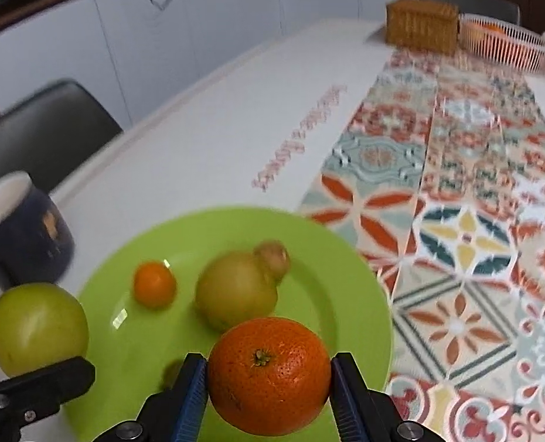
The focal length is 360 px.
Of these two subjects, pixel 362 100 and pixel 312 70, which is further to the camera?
pixel 312 70

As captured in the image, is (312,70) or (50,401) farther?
(312,70)

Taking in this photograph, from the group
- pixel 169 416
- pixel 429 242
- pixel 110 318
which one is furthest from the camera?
pixel 429 242

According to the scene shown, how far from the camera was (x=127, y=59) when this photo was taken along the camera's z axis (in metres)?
0.99

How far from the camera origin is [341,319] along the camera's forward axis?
215 millimetres

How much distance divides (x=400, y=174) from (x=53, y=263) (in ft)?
1.10

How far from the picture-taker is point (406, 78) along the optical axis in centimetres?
54.6

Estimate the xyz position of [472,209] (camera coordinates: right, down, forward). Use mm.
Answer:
(185, -15, 300)

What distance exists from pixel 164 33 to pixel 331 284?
117.2cm

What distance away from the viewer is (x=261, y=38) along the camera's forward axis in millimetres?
1619

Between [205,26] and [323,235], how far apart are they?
4.236 ft

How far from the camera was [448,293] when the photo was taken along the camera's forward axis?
0.24 metres

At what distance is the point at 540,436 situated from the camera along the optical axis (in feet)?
0.48

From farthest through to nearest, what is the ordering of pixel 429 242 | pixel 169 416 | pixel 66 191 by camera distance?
pixel 66 191 > pixel 429 242 > pixel 169 416

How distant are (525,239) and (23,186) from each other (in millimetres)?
441

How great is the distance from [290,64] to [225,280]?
21.25 inches

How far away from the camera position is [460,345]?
0.20m

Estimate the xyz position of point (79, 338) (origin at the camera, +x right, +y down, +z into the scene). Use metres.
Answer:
(-0.084, 0.049, 0.135)

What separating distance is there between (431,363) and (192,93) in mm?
527

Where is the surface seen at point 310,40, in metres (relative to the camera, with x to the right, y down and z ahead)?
(0.087, -0.419, 0.760)

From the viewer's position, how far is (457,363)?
7.70 inches

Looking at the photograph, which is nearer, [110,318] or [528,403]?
[528,403]

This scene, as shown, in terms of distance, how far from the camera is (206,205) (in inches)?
13.15
